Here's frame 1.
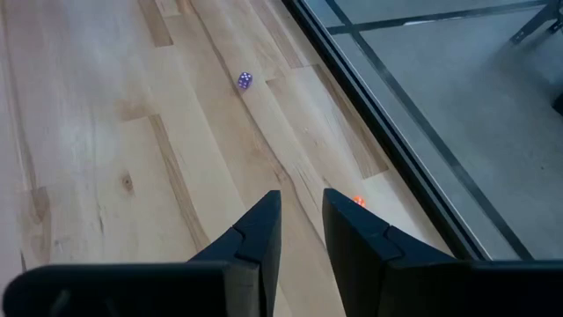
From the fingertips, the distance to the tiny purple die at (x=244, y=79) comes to 10.2 in.
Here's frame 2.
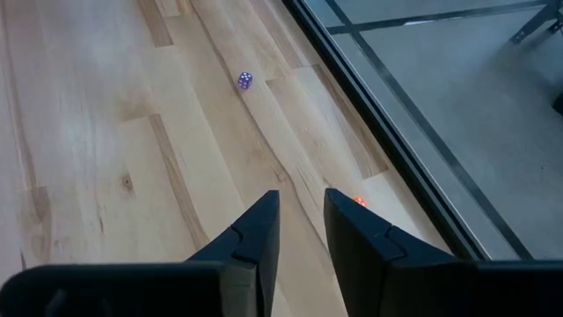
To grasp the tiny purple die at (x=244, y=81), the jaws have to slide left.
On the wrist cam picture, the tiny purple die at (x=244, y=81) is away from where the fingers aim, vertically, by 0.8 in up.
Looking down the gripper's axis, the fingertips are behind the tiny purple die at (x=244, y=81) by 9.9 in.
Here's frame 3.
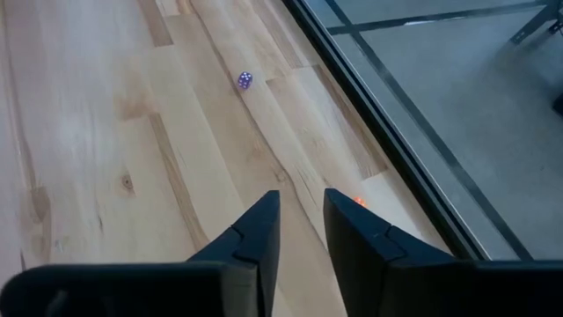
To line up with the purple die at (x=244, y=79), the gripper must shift left.
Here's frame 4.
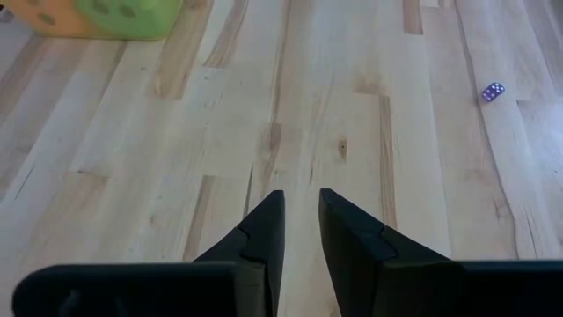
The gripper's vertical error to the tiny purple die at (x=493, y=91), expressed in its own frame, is 0.7 in up.
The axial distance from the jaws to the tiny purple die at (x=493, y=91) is 7.8 in.
